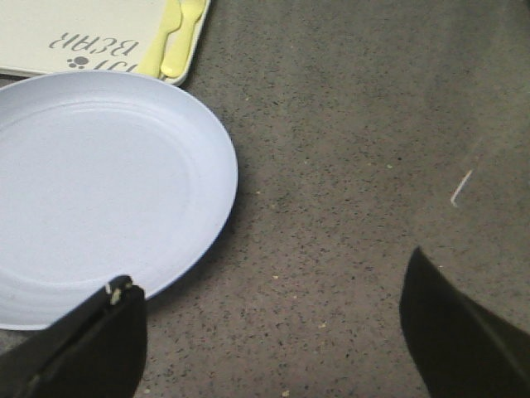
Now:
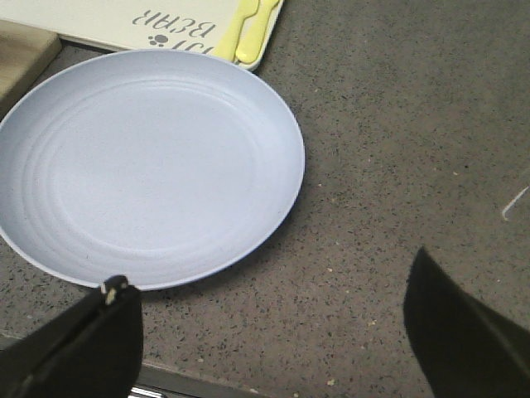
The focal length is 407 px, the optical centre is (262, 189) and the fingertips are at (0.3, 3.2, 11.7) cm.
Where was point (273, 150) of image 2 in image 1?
[207, 163]
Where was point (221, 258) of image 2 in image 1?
[159, 279]
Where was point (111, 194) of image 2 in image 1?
[35, 227]
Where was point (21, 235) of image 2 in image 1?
out of view
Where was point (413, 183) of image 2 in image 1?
[350, 180]
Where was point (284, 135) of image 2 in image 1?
[216, 147]
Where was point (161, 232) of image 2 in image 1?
[93, 261]
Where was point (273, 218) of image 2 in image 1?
[211, 232]
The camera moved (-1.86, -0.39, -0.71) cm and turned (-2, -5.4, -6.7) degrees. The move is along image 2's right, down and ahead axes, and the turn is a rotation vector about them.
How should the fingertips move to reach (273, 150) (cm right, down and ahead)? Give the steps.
Match in image 1: (207, 163)
Lens distortion: small
Without the rotation = (207, 163) rotated by (2, 5.4, 6.7) degrees = (250, 145)
Disparity in x = 250 - 273 = -23 px
Pixels from centre = 250 - 262 = -12 px
Depth = (focal length * move right - pixels from centre * move ahead) / disparity = (407 * (-1.86) - (-12) * (-0.71)) / (-23) = (-757.02 - 8.52) / (-23) = -765.54 / (-23) = 33.3 cm
Right of the camera = (x - centre x) * depth / focal length = (273 - 262) * 33.3 / 407 = 0.9 cm
Down from the camera = (y - centre y) * depth / focal length = (150 - 189) * 33.3 / 407 = -3.2 cm
From the fingertips = (right, down, depth) - fingertips = (0.9, -3.2, 33.3) - (0.3, 3.2, 11.7) = (0.6, -6.4, 21.6) cm
Would closing now pinch that exact spot? no
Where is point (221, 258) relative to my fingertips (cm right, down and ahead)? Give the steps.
Match in image 1: (159, 279)
Lens distortion: small
Without the rotation = (159, 279) rotated by (2, 5.4, 6.7) degrees = (191, 253)
Disparity in x = 191 - 221 = -30 px
Pixels from centre = 191 - 262 = -71 px
Depth = (focal length * move right - pixels from centre * move ahead) / disparity = (407 * (-1.86) - (-71) * (-0.71)) / (-30) = (-757.02 - 50.41) / (-30) = -807.43 / (-30) = 26.9 cm
Right of the camera = (x - centre x) * depth / focal length = (221 - 262) * 26.9 / 407 = -2.7 cm
Down from the camera = (y - centre y) * depth / focal length = (258 - 189) * 26.9 / 407 = 4.6 cm
From the fingertips = (right, down, depth) - fingertips = (-2.7, 4.6, 26.9) - (0.3, 3.2, 11.7) = (-3.0, 1.4, 15.2) cm
Would closing now pinch that exact spot? no
